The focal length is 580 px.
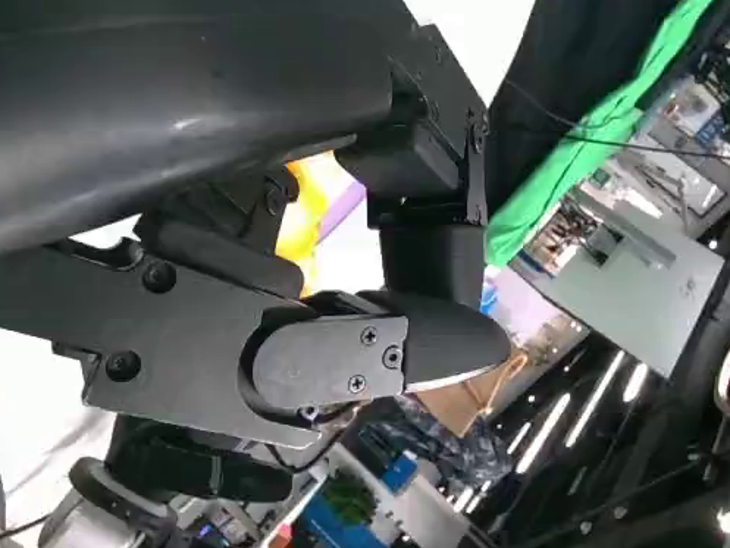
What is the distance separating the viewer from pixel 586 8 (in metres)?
0.741

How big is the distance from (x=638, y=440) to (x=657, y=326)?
3.185m

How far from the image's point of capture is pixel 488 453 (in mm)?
2231

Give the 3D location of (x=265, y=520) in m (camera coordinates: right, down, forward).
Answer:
(-0.730, 1.818, 4.280)

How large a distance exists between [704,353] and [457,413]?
3.447 m

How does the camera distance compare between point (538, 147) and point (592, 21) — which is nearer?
point (592, 21)

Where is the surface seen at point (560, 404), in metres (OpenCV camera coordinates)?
(1.833, 1.234, 5.329)

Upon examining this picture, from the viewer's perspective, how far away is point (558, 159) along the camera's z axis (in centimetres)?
91.7

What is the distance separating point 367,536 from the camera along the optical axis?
537.7 centimetres

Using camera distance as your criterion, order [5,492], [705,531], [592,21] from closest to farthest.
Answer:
[5,492] < [592,21] < [705,531]

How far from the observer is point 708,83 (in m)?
1.193

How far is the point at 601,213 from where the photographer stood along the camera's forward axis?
1.603 metres

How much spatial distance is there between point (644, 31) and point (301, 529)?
17.732 feet

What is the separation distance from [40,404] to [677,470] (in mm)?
4082

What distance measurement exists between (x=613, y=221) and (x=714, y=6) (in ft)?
2.347

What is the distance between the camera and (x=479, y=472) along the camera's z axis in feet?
7.286

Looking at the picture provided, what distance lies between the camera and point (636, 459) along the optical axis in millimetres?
3999

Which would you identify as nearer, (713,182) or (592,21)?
(592,21)

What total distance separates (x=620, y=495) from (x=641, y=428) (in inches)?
22.93

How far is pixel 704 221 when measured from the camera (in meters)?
5.856

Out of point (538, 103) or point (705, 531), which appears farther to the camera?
point (705, 531)

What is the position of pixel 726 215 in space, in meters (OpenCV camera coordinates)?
(3.784, -0.620, 5.804)

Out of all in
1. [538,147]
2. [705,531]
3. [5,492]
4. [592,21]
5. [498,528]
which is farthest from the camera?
[498,528]
